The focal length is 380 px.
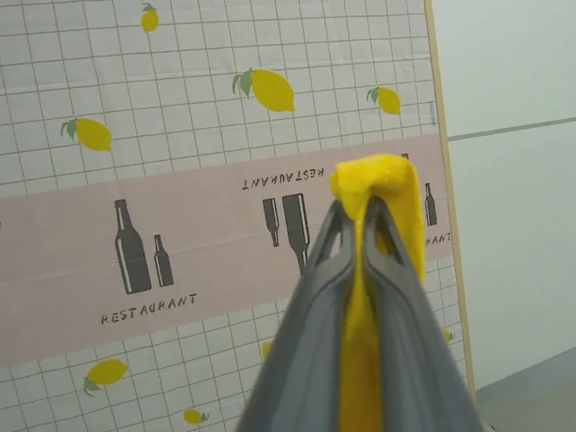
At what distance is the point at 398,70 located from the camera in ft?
2.572

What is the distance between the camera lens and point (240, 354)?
0.847 m

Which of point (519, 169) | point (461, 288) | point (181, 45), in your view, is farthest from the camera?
point (519, 169)

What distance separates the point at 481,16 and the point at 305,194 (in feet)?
1.945

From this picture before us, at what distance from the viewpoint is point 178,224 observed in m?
0.794

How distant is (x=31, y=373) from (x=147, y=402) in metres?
0.226

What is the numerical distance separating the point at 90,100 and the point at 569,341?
146.2 centimetres

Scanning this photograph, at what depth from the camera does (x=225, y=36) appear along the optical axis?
0.747 m

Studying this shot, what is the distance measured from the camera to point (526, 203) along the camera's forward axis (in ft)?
3.373

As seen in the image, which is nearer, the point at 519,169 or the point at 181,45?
the point at 181,45

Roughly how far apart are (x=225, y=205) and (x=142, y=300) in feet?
0.811

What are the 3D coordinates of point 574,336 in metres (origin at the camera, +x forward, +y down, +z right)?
(1.113, 0.395, 0.914)

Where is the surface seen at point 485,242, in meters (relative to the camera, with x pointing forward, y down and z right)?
(1.035, 0.079, 0.572)

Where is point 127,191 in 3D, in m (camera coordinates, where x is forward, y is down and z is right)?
(0.777, -0.050, -0.306)

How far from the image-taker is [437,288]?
0.828 m

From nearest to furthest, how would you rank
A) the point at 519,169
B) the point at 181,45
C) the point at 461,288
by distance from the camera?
the point at 181,45
the point at 461,288
the point at 519,169

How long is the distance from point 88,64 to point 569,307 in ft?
4.698

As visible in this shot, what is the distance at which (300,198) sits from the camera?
80.5cm

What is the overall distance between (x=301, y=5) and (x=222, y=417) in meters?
0.891

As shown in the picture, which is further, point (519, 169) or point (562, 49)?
point (519, 169)

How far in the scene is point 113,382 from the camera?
836 mm

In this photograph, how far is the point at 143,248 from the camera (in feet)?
2.615
